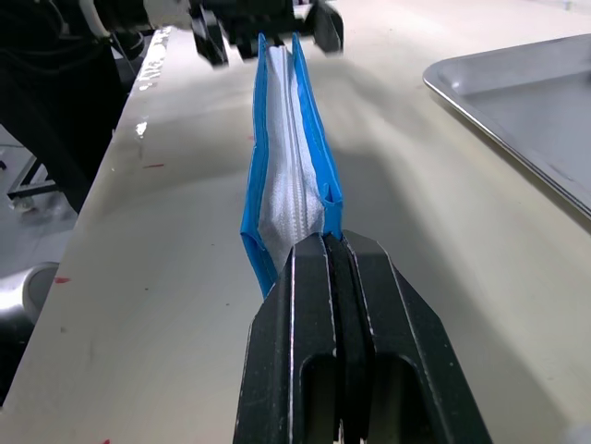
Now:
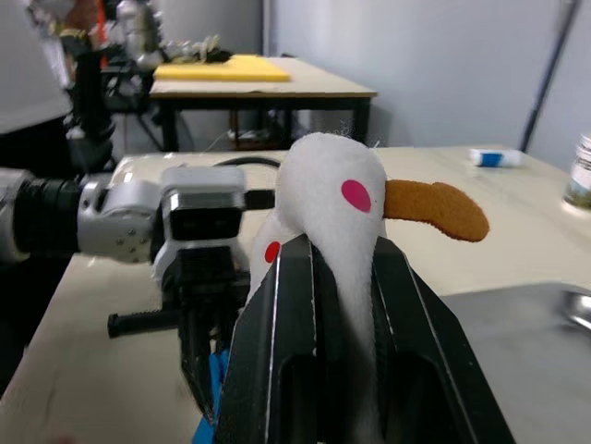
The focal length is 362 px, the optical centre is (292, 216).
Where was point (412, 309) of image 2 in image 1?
on the gripper
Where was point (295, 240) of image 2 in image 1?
on the gripper
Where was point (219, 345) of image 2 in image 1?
hidden
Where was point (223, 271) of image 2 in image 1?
[261, 17]
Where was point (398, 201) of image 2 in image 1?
moved
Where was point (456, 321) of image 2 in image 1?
on the gripper
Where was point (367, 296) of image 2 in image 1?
moved
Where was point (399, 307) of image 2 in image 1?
on the gripper
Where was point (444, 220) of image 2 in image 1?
moved
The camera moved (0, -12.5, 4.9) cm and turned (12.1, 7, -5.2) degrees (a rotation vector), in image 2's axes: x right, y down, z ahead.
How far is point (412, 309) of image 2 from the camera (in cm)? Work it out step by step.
In image 1: it moves with the camera, so can't triangulate
Depth ≈ 6.2 cm
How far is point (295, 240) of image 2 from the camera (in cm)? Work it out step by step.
In image 1: it moves with the camera, so can't triangulate
Depth ≈ 8.1 cm
